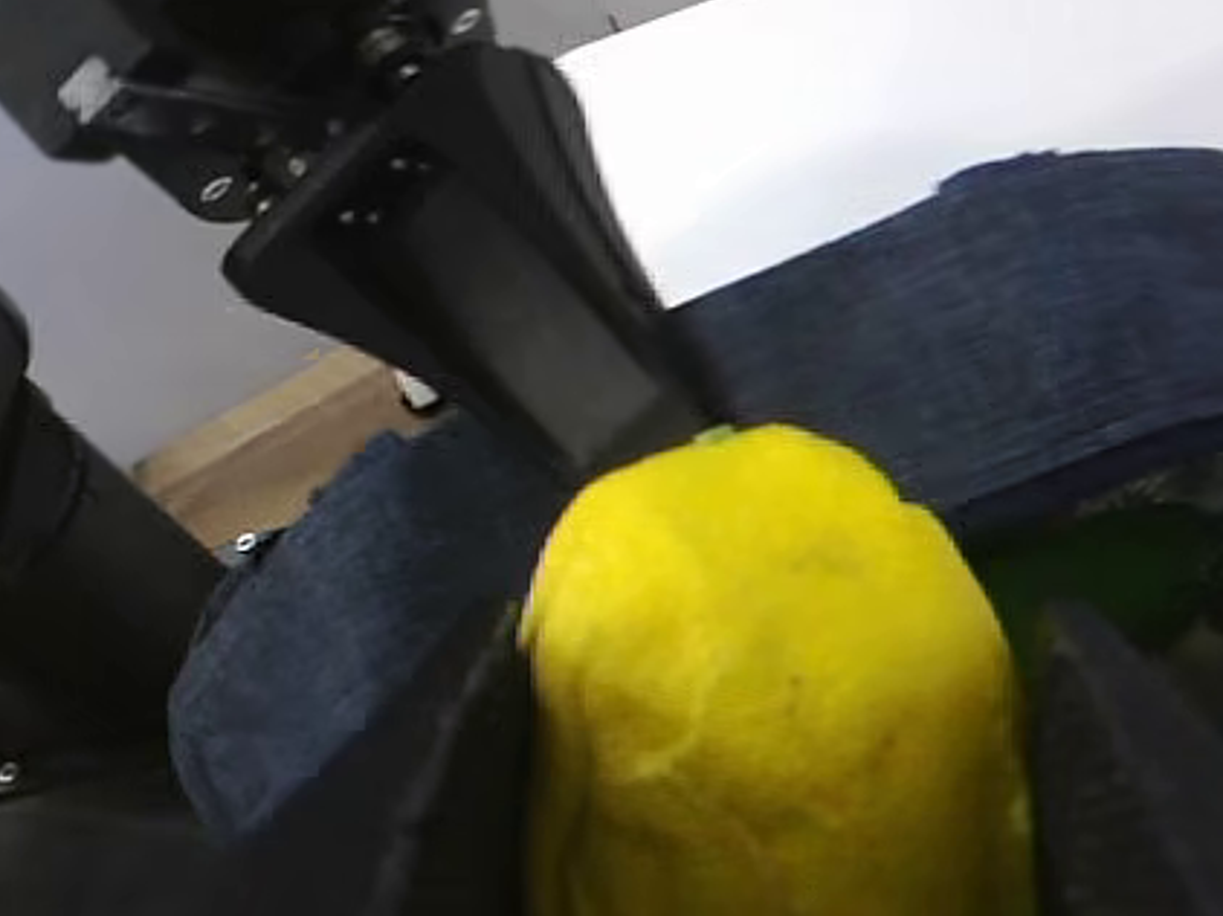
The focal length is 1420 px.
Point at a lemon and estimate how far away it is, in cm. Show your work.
Location: (783, 789)
Opposite edges: (530, 824), (1023, 773)
Size in pixels = √((1023 - 530)² + (824 - 773)²) = 496 px
True size ≈ 3.8 cm
Depth = focal length × true size / size in pixels = 1420 × 3.8 / 496 = 10.9 cm
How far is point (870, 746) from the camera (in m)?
0.104
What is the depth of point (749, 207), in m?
0.603
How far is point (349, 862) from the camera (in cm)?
7.9
